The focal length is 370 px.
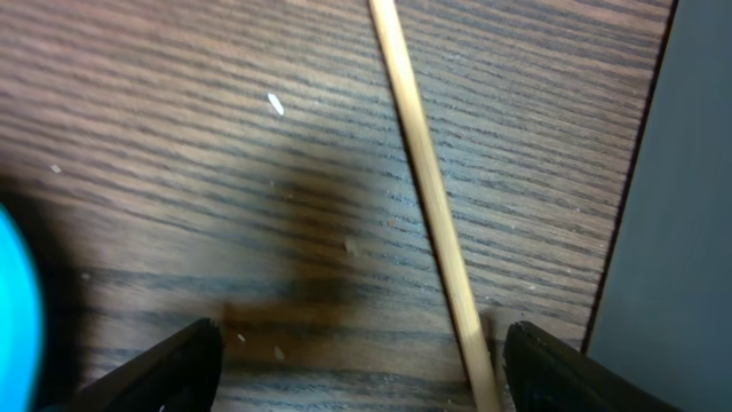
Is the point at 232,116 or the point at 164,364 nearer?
the point at 164,364

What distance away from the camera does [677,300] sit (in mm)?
109

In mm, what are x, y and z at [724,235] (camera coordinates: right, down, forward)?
(110, 9, 112)

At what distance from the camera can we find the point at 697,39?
4.45 inches

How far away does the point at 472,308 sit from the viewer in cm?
10.5

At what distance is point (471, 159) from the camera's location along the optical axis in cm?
11.0

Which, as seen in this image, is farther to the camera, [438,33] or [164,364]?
[438,33]

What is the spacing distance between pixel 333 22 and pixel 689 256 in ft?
0.417

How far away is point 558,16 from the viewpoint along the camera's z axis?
0.374ft

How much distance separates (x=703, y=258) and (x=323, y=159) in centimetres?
11.8

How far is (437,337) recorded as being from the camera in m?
0.106

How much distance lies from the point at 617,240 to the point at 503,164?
0.134 ft

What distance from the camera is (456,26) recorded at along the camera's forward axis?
111 millimetres

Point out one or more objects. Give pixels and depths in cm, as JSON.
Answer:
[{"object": "thin wooden stick", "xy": [423, 172], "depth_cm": 10.6}, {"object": "dark-grained bench", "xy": [172, 136], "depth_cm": 10.4}]

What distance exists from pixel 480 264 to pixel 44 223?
0.122 m

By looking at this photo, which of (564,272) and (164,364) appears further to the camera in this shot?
(564,272)

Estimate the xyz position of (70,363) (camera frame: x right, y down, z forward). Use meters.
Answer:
(-0.079, 0.043, 0.099)

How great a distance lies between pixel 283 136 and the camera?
0.106 meters
